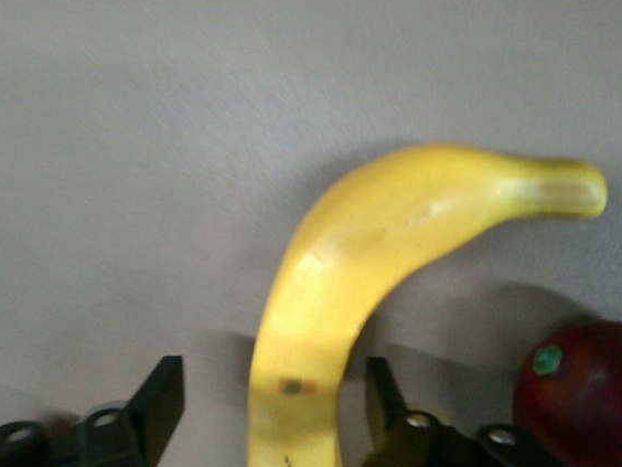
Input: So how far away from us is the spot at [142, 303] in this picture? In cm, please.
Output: 18.9 centimetres
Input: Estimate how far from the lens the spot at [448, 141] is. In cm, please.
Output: 15.3 centimetres
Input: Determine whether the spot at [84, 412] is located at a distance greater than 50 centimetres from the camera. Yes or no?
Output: no
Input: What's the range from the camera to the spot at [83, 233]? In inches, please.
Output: 7.5 inches
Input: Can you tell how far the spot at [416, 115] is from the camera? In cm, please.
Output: 15.4 centimetres
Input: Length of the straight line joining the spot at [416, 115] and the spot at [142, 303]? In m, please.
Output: 0.139 metres
